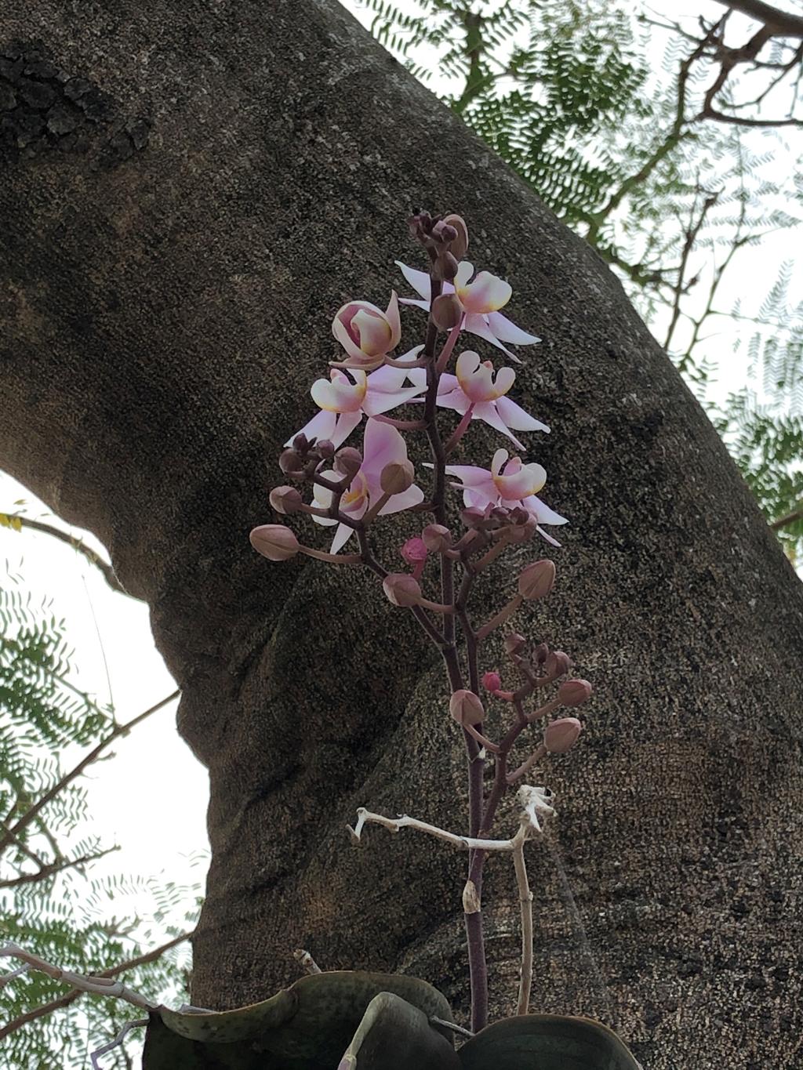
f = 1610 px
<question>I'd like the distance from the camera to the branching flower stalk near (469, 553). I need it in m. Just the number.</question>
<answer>0.548</answer>
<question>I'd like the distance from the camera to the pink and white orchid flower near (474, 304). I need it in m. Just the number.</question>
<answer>0.576</answer>
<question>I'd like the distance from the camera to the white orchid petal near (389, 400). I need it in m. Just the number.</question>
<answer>0.569</answer>
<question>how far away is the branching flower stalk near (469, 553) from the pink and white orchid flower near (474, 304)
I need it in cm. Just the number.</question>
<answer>9.3</answer>
